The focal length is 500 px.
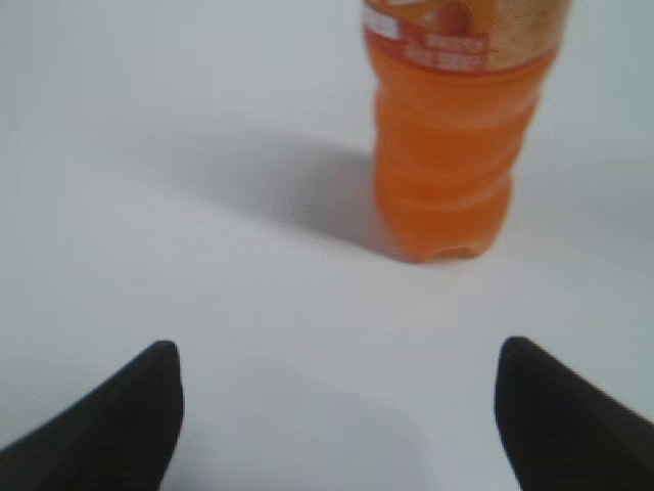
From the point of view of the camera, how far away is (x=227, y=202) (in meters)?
0.248

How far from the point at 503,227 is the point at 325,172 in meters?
0.088

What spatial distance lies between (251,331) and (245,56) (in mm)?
176

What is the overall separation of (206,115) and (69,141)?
76 mm

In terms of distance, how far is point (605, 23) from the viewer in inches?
11.46

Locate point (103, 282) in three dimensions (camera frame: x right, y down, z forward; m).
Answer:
(-0.101, 0.025, 0.230)

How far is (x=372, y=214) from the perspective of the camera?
0.236m

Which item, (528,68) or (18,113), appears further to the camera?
(18,113)

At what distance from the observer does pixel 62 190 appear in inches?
10.28

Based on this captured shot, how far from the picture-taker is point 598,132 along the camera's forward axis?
249 millimetres

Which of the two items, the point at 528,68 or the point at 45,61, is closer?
the point at 528,68

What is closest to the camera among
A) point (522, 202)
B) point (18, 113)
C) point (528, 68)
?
point (528, 68)

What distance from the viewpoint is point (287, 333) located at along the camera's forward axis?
0.208 meters

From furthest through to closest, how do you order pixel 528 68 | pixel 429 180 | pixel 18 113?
1. pixel 18 113
2. pixel 429 180
3. pixel 528 68

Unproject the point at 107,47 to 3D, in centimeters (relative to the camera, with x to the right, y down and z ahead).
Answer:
(-13.9, -11.5, 32.1)

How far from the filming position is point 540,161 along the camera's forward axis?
0.244 meters

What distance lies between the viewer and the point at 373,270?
0.721 ft

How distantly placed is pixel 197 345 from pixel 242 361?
2.1 cm

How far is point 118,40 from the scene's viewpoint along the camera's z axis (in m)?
0.324

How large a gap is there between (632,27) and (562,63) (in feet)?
0.165

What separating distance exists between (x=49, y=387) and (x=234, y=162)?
13.0 cm

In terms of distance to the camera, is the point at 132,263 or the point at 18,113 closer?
the point at 132,263

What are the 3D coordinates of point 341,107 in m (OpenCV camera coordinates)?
(0.008, -0.066, 0.275)
